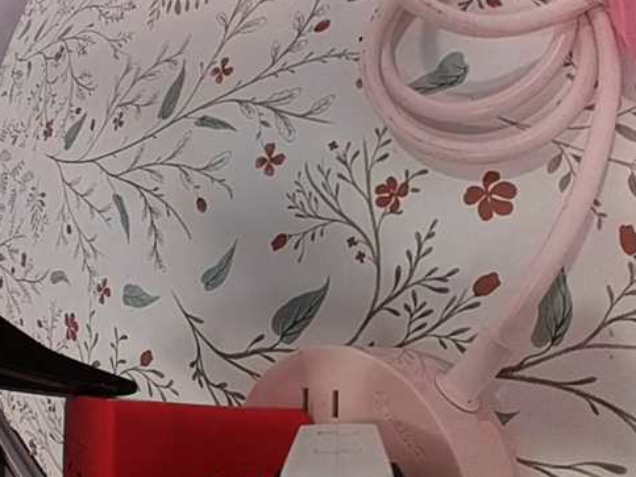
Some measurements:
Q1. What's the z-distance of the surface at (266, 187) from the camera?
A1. The range from the camera to the surface at (266, 187) is 0.188 m.

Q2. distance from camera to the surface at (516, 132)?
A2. The z-distance from the camera to the surface at (516, 132) is 0.139 m.

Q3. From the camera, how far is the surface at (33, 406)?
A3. Relative to the camera, the surface at (33, 406) sits at a depth of 0.281 m.

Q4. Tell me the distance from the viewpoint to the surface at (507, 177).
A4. Relative to the camera, the surface at (507, 177) sits at a depth of 0.139 m.

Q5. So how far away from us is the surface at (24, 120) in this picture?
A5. Measured from the camera, the surface at (24, 120) is 0.344 m away.

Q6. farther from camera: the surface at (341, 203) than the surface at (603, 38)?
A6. yes

